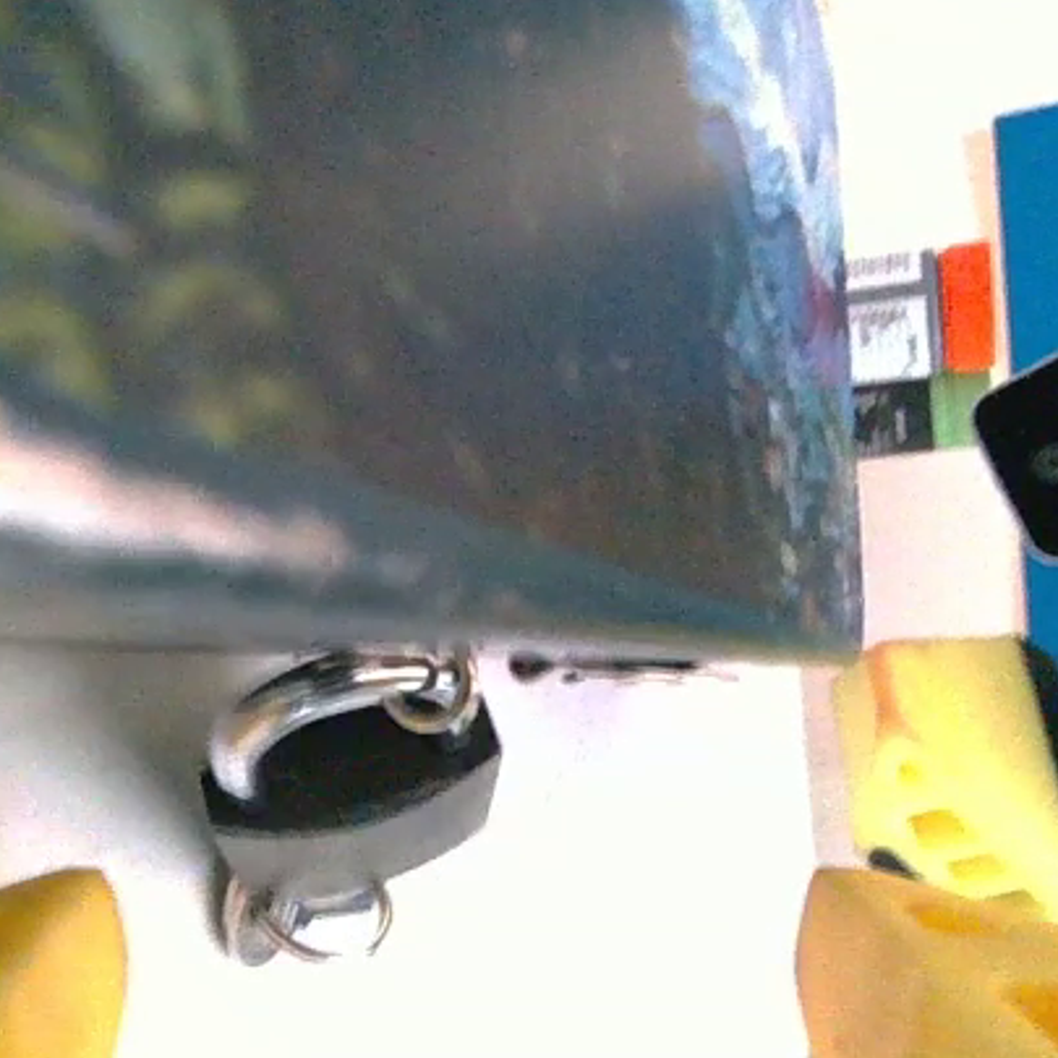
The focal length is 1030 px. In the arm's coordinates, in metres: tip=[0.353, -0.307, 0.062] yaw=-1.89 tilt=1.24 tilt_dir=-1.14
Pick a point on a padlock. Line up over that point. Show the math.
Padlock: pixel (351, 769)
Where the gripper would land: (89, 898)
Offset right in the picture ≈ 0.012 m
Offset up in the picture ≈ 0.014 m
Picture right, in the arm's axes = (cos(yaw), sin(yaw)) = (cos(-1.89), sin(-1.89)) = (-0.314, -0.949)
Picture up, in the arm's axes = (-sin(yaw), cos(yaw)) = (0.949, -0.314)
Move = offset right × picture right + offset up × picture up = 0.012 × (-0.314, -0.949) + 0.014 × (0.949, -0.314) = (0.010, -0.016) m
Goal = tip + move = (0.353, -0.307) + (0.010, -0.016) = (0.363, -0.323) m
Length of the move = √(0.010² + (-0.016)²) = 0.019 m
Lined up to begin with (within 0.02 m)? 0.019 < 0.02, so yes
